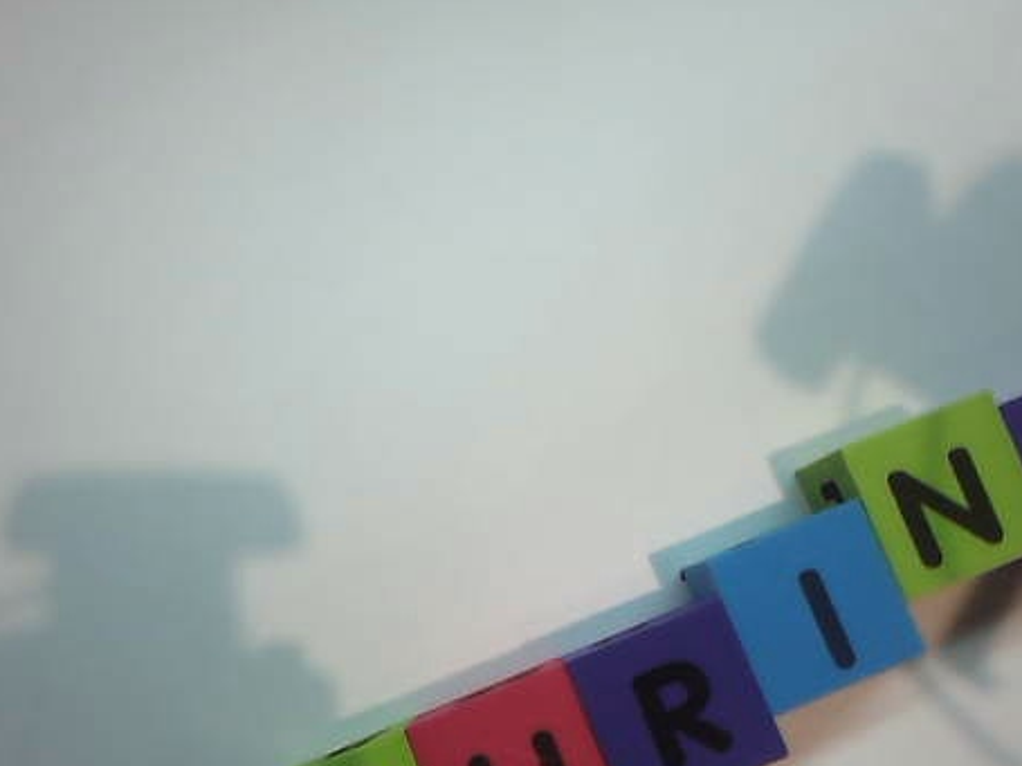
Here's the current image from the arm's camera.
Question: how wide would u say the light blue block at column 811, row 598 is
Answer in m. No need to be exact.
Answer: 0.05m

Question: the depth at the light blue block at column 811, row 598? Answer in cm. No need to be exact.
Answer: 30cm

